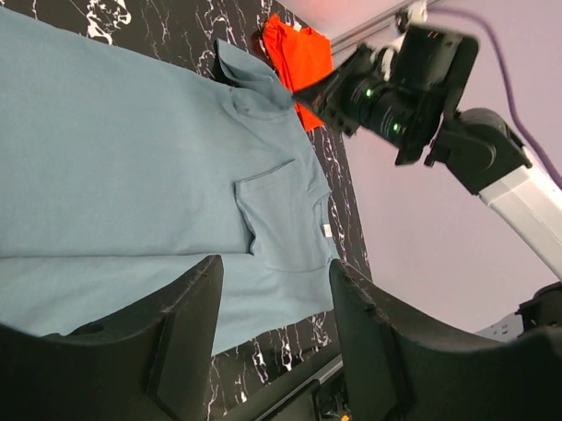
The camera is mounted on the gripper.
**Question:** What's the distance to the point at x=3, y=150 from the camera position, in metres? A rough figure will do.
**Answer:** Approximately 0.30 m.

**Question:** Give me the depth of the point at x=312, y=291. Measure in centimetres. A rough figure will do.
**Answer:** It's about 63 cm away.

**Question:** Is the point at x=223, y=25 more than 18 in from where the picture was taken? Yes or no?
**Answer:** yes

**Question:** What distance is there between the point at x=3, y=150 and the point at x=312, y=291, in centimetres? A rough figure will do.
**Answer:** Close to 48 cm.

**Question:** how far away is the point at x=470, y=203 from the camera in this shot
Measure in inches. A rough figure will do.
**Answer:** About 31 in from the camera.

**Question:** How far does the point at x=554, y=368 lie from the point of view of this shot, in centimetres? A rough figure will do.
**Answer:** Somewhere near 3 cm.

